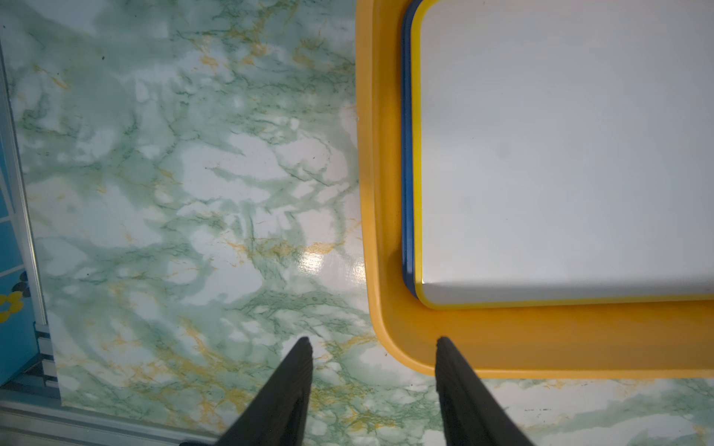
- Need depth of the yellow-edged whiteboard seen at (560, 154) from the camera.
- 17.3 centimetres
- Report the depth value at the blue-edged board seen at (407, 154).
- 17.9 centimetres
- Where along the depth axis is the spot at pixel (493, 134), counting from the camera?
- 17.1 centimetres
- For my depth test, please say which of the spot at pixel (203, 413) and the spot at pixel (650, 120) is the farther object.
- the spot at pixel (203, 413)
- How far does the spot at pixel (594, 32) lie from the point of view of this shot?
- 15.3 centimetres
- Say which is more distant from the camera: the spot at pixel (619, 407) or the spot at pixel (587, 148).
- the spot at pixel (619, 407)
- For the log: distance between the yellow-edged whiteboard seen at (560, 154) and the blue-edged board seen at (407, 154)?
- 10.4 centimetres
